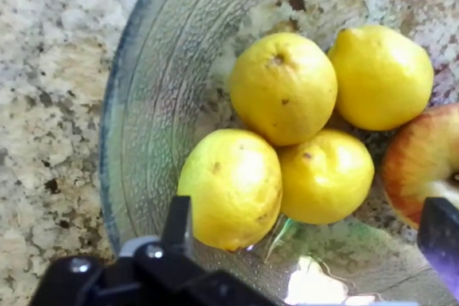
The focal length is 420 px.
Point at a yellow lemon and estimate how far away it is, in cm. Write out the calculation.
Position in the image: (230, 172)
Edges: (221, 249), (238, 129)
Apparent size = sqrt((238 - 221)**2 + (249 - 129)**2) = 121 px
True size ~ 6.2 cm
Depth = focal length * true size / apparent size = 420 * 6.2 / 121 = 21.5 cm
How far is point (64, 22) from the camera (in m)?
0.25
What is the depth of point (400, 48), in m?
0.22
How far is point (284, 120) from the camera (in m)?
0.21
